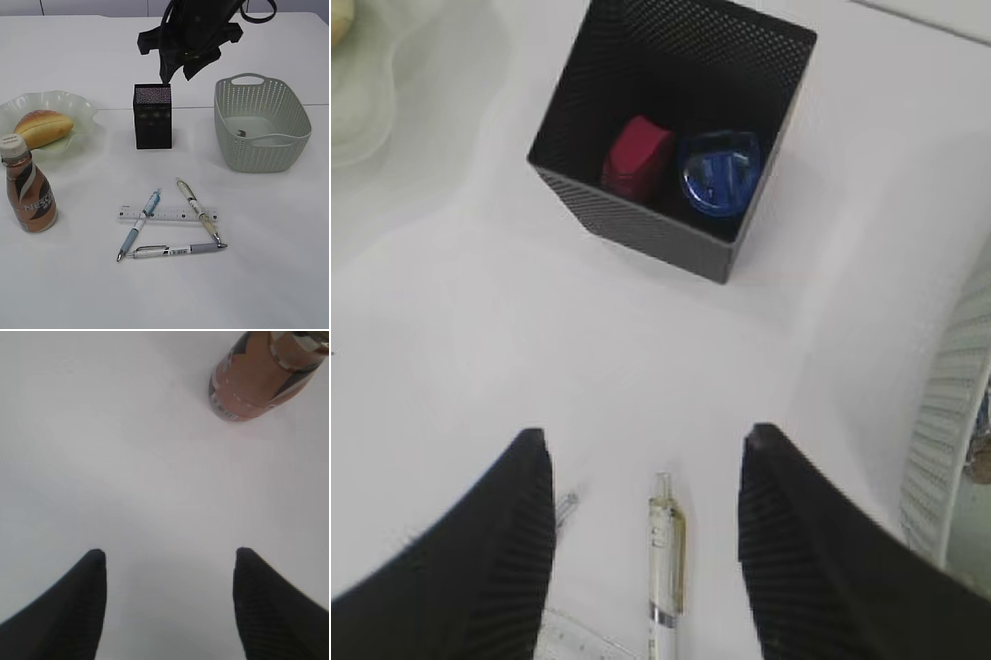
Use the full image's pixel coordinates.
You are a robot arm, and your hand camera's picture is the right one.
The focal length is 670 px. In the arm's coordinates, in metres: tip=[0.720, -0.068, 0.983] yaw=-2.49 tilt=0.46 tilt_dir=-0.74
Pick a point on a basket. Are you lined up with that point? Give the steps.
Basket: pixel (977, 365)
Spot straight below the gripper: (670, 370)
Offset right in the image ≈ 0.102 m
Offset up in the image ≈ 0.008 m
Image right, in the arm's axes = (cos(yaw), sin(yaw)) = (cos(-2.49), sin(-2.49)) = (-0.795, -0.606)
Image up, in the arm's axes = (-sin(yaw), cos(yaw)) = (0.606, -0.795)
Move = offset right * image right + offset up * image up = 0.102 * (-0.795, -0.606) + 0.008 * (0.606, -0.795) = (-0.076, -0.068) m
New position = tip + move = (0.720, -0.068) + (-0.076, -0.068) = (0.644, -0.136) m
Length of the move = sqrt((-0.076)^2 + (-0.068)^2) = 0.102 m
Lined up (within 0.02 m)? 0.102 >= 0.02, so no
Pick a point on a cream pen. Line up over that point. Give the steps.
Cream pen: pixel (665, 562)
Spot straight below the gripper: (670, 370)
Offset right in the image ≈ -0.003 m
Offset up in the image ≈ -0.083 m
Image right, in the arm's axes = (cos(yaw), sin(yaw)) = (cos(-2.49), sin(-2.49)) = (-0.795, -0.606)
Image up, in the arm's axes = (-sin(yaw), cos(yaw)) = (0.606, -0.795)
Move = offset right * image right + offset up * image up = -0.003 * (-0.795, -0.606) + (-0.083) * (0.606, -0.795) = (-0.048, 0.068) m
New position = tip + move = (0.720, -0.068) + (-0.048, 0.068) = (0.672, 0.000) m
Length of the move = sqrt((-0.048)^2 + 0.068^2) = 0.083 m
Lined up to begin with (within 0.02 m)? 0.083 >= 0.02, so no
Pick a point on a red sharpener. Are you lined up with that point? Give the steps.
Red sharpener: pixel (637, 157)
Spot straight below the gripper: (670, 370)
Offset right in the image ≈ -0.013 m
Offset up in the image ≈ 0.090 m
Image right, in the arm's axes = (cos(yaw), sin(yaw)) = (cos(-2.49), sin(-2.49)) = (-0.795, -0.606)
Image up, in the arm's axes = (-sin(yaw), cos(yaw)) = (0.606, -0.795)
Move = offset right * image right + offset up * image up = -0.013 * (-0.795, -0.606) + 0.090 * (0.606, -0.795) = (0.065, -0.064) m
New position = tip + move = (0.720, -0.068) + (0.065, -0.064) = (0.785, -0.132) m
Length of the move = sqrt(0.065^2 + (-0.064)^2) = 0.091 m
Lined up (within 0.02 m)? 0.091 >= 0.02, so no
